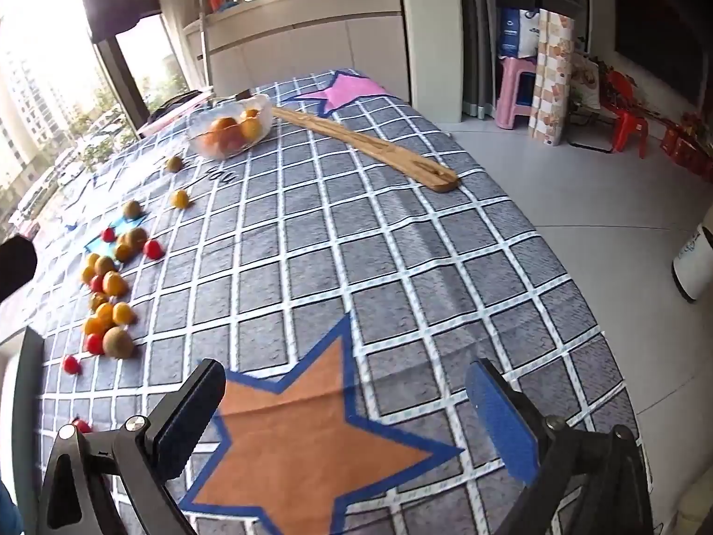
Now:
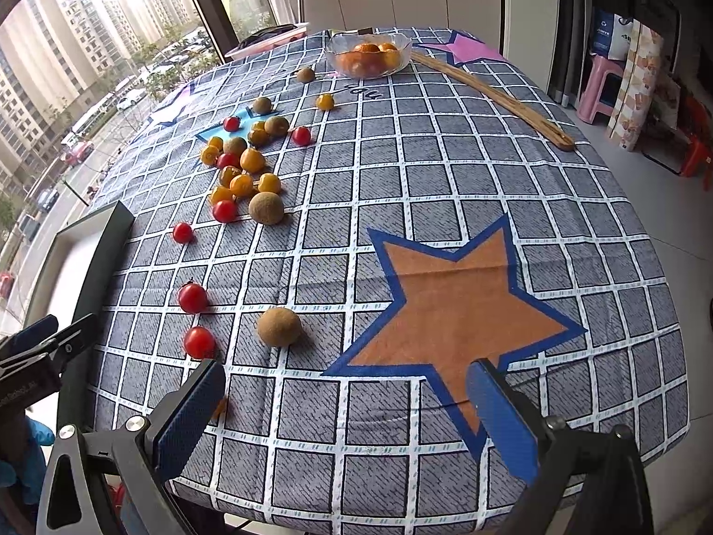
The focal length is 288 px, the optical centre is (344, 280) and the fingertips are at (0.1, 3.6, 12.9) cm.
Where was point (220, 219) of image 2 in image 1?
[92, 352]
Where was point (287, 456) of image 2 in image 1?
out of view
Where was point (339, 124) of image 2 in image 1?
[189, 225]
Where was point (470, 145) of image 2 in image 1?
[316, 224]
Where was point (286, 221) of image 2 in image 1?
[137, 354]
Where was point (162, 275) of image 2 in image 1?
[65, 404]
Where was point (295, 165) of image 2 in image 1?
[147, 286]
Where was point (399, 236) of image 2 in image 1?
[224, 368]
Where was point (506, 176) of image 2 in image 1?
[354, 257]
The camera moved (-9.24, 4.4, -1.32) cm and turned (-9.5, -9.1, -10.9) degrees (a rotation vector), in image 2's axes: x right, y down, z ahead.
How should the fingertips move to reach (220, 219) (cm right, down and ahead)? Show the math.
Same point in image 1: (92, 352)
Lens distortion: too large to triangulate
Depth ≈ 22.7 cm
Right of the camera ≈ -10.6 cm
Down from the camera ≈ -5.2 cm
From the fingertips = (right, down, depth) - fingertips = (-10.6, -5.2, 22.7) - (0.1, 3.6, 12.9) = (-10.7, -8.8, 9.8) cm
Would the fingertips close on that exact spot? no
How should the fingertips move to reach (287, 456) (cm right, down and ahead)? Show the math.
Same point in image 1: out of view, so can't triangulate
Depth ≈ 13.6 cm
Right of the camera ≈ -3.2 cm
Down from the camera ≈ 9.8 cm
From the fingertips = (right, down, depth) - fingertips = (-3.2, 9.8, 13.6) - (0.1, 3.6, 12.9) = (-3.3, 6.2, 0.7) cm
Would the fingertips close on that exact spot? no
